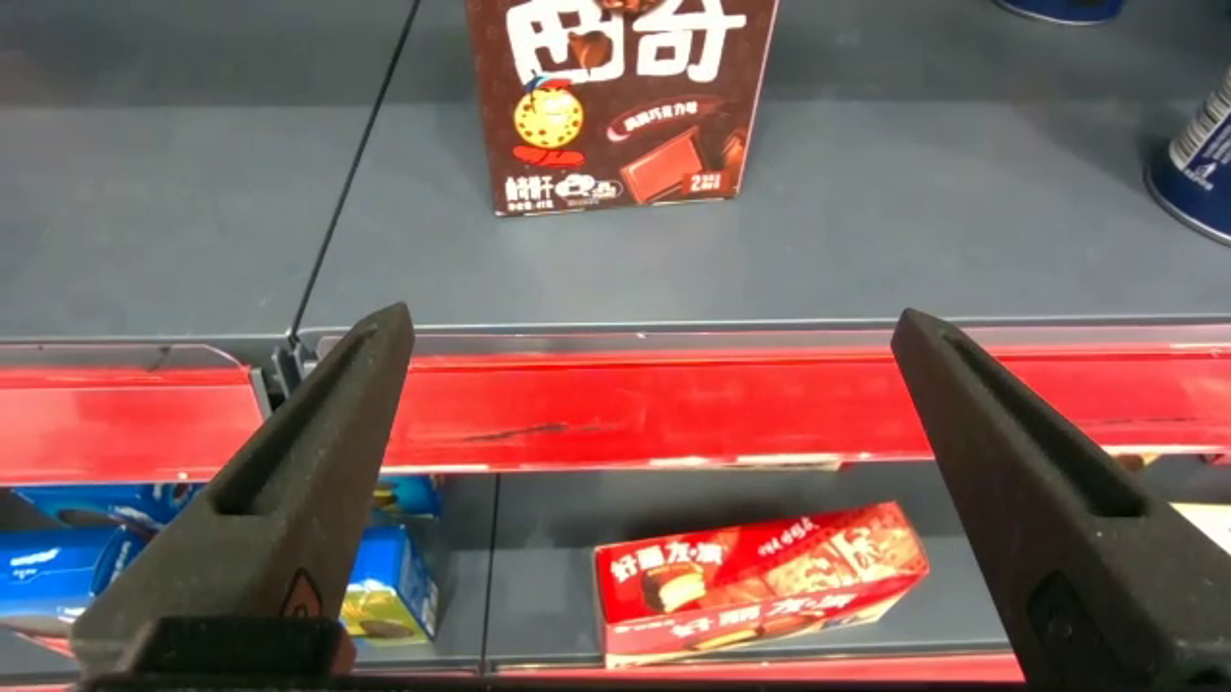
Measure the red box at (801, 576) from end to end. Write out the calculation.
Physical size ≈ 24.6 cm
Endpoints: (601, 609), (924, 557)
Size in pixels = √((924 − 601)² + (609 − 557)²) = 327 px
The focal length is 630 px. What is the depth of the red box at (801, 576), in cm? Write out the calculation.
Distance = focal length × physical size ÷ size in pixels = 630 × 24.6 ÷ 327 = 47.4 cm
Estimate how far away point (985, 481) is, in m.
0.094
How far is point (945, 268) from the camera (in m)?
0.228
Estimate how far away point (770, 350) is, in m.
0.210
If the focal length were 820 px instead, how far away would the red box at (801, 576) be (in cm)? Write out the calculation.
Distance = focal length × physical size ÷ size in pixels = 820 × 24.6 ÷ 327 = 61.7 cm
